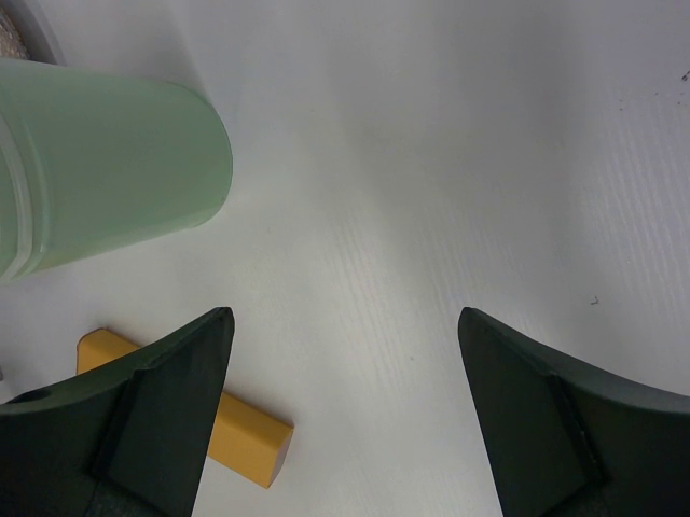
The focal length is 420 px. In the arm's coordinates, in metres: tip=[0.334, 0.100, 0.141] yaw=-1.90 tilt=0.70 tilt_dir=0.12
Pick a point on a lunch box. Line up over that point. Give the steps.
Lunch box: at (108, 162)
Spot straight below the gripper: (417, 246)
Error right in the picture ~ -0.132 m
Error up in the picture ~ 0.054 m
Picture right, in the arm's axes = (cos(yaw), sin(yaw)) = (cos(-1.90), sin(-1.90)) = (-0.323, -0.946)
Picture up, in the arm's axes = (-sin(yaw), cos(yaw)) = (0.946, -0.323)
Move = error right * picture right + error up * picture up = -0.132 * (-0.323, -0.946) + 0.054 * (0.946, -0.323) = (0.094, 0.107) m
Goal = tip + move = (0.334, 0.100) + (0.094, 0.107) = (0.428, 0.207) m
Length of the move = sqrt(0.094**2 + 0.107**2) = 0.142 m
Lined up already (within 0.02 m)? 0.142 >= 0.02, so no
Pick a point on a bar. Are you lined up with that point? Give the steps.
Bar: at (232, 428)
Spot straight below the gripper: (417, 246)
Error right in the picture ~ -0.136 m
Error up in the picture ~ -0.149 m
Picture right, in the arm's axes = (cos(yaw), sin(yaw)) = (cos(-1.90), sin(-1.90)) = (-0.323, -0.946)
Picture up, in the arm's axes = (-sin(yaw), cos(yaw)) = (0.946, -0.323)
Move = error right * picture right + error up * picture up = -0.136 * (-0.323, -0.946) + (-0.149) * (0.946, -0.323) = (-0.097, 0.177) m
Goal = tip + move = (0.334, 0.100) + (-0.097, 0.177) = (0.237, 0.277) m
Length of the move = sqrt((-0.097)**2 + 0.177**2) = 0.202 m
Lined up (within 0.02 m)? 0.202 >= 0.02, so no
